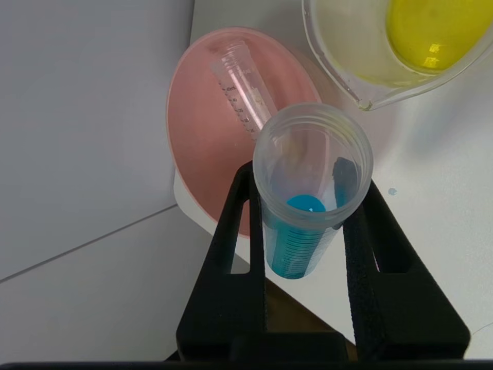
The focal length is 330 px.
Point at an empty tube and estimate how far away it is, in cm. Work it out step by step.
Pixel: (243, 87)
Edges: (227, 97), (262, 79)
Size in pixels = sqrt((262 - 227)^2 + (97 - 79)^2) = 39 px
True size: about 2.9 cm
Depth = focal length * true size / size in pixels = 330 * 2.9 / 39 = 24.5 cm
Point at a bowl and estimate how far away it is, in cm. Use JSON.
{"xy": [194, 134], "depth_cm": 28.5}
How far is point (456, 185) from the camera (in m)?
0.230
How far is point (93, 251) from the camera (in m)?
0.366
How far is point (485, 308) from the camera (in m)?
0.243
